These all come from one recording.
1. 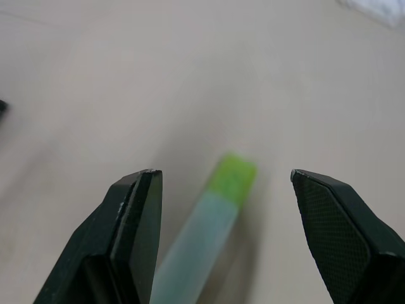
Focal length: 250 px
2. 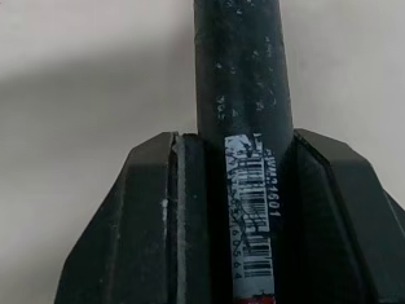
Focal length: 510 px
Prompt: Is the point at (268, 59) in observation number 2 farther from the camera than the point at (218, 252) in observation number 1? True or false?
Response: False

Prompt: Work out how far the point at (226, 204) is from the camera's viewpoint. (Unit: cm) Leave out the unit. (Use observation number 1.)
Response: 15

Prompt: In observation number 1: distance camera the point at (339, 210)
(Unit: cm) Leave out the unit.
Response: 7

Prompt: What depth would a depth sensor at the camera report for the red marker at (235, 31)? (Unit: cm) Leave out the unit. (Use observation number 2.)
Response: 10

